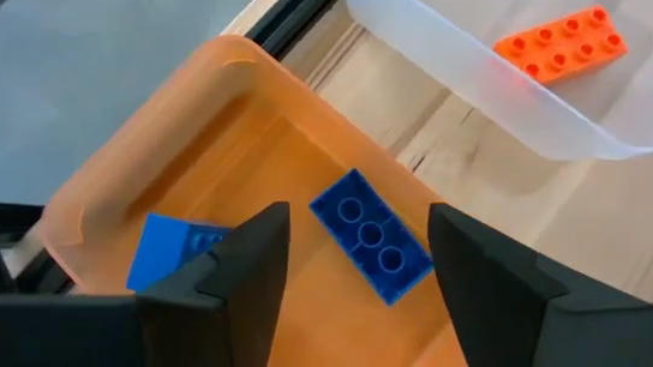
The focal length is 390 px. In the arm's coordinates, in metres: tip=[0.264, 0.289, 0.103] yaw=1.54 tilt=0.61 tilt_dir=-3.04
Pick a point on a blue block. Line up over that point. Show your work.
Blue block: at (373, 236)
Where the gripper would land: (367, 238)
Offset right in the picture ≈ 0.004 m
Offset up in the picture ≈ 0.001 m
Picture right, in the arm's axes = (cos(yaw), sin(yaw)) = (cos(1.54), sin(1.54)) = (0.031, 1.000)
Picture up, in the arm's axes = (-sin(yaw), cos(yaw)) = (-1.000, 0.031)
Move = offset right × picture right + offset up × picture up = 0.004 × (0.031, 1.000) + 0.001 × (-1.000, 0.031) = (-0.001, 0.004) m
Goal = tip + move = (0.264, 0.289) + (-0.001, 0.004) = (0.263, 0.293) m
Length of the move = √((-0.001)² + 0.004²) = 0.004 m
Lined up already (within 0.02 m)? 0.004 < 0.02, so yes
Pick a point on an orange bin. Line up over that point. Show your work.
Orange bin: at (235, 144)
Where the gripper would land: (367, 238)
Offset right in the picture ≈ -0.078 m
Offset up in the picture ≈ 0.057 m
Picture right, in the arm's axes = (cos(yaw), sin(yaw)) = (cos(1.54), sin(1.54)) = (0.031, 1.000)
Picture up, in the arm's axes = (-sin(yaw), cos(yaw)) = (-1.000, 0.031)
Move = offset right × picture right + offset up × picture up = -0.078 × (0.031, 1.000) + 0.057 × (-1.000, 0.031) = (-0.059, -0.076) m
Goal = tip + move = (0.264, 0.289) + (-0.059, -0.076) = (0.205, 0.213) m
Length of the move = √((-0.059)² + (-0.076)²) = 0.096 m
Lined up already (within 0.02 m)? 0.096 ≥ 0.02, so no
